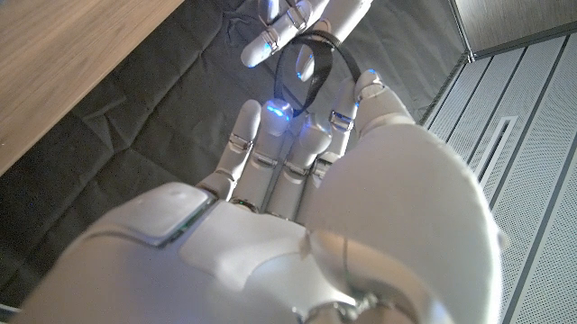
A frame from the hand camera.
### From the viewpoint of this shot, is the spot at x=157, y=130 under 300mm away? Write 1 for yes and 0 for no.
0

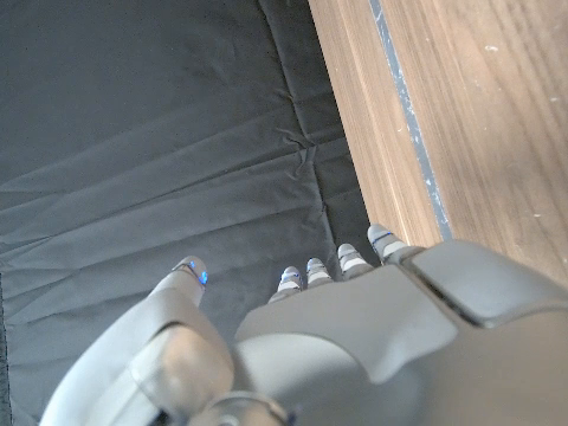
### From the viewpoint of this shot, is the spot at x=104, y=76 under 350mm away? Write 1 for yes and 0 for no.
0

